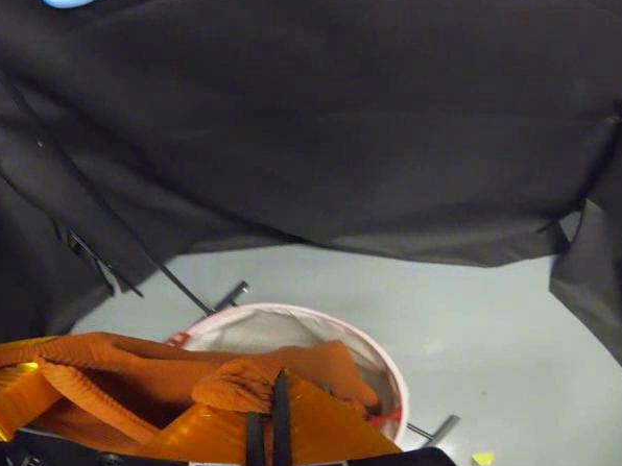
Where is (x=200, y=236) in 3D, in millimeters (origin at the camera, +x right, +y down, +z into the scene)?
(-375, 13, 1097)

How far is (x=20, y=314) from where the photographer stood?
0.985 meters

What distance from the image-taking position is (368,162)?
0.774 m

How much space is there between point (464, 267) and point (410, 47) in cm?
87.5

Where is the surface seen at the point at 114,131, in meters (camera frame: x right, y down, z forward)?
(-0.476, -0.285, 0.681)

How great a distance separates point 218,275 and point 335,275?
0.437 meters

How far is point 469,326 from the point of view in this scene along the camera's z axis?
3.250ft

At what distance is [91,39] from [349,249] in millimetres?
1019

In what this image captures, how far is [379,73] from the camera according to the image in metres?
0.564

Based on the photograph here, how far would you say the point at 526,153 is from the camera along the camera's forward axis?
2.336 feet

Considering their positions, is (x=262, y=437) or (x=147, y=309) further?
(x=147, y=309)

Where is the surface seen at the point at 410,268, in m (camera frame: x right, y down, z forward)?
(0.355, 0.142, 1.142)

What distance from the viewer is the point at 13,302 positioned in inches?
36.92

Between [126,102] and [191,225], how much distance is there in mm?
529

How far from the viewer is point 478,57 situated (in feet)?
1.649

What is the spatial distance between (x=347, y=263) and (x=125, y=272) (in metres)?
0.859

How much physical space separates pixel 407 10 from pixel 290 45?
0.230m

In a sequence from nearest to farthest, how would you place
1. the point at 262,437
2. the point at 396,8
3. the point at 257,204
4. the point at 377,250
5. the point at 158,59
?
the point at 262,437 < the point at 396,8 < the point at 158,59 < the point at 257,204 < the point at 377,250

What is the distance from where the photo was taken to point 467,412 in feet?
2.684

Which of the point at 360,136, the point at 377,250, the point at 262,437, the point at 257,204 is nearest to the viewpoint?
the point at 262,437

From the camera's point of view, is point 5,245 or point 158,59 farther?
point 5,245

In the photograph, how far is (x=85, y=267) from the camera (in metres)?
1.067

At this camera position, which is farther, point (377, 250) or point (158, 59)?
point (377, 250)
